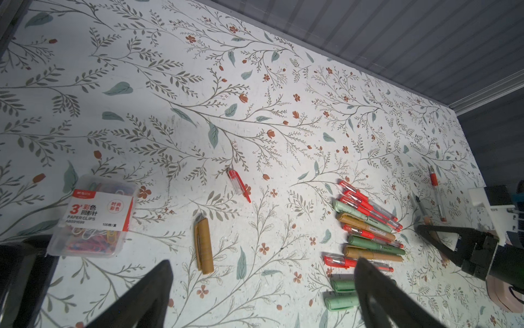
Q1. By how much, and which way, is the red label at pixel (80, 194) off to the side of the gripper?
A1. Left 17.3 centimeters.

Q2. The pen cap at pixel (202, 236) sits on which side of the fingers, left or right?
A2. Left.

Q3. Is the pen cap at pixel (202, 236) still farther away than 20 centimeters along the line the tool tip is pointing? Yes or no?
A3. No.

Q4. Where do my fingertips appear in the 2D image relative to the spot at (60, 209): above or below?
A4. Below.

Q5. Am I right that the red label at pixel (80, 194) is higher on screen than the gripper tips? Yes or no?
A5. Yes.

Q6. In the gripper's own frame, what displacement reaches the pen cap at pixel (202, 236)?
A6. Left 7.0 centimeters, down 8.2 centimeters, forward 9.6 centimeters.

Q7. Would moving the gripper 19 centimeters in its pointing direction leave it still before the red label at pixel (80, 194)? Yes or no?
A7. No.

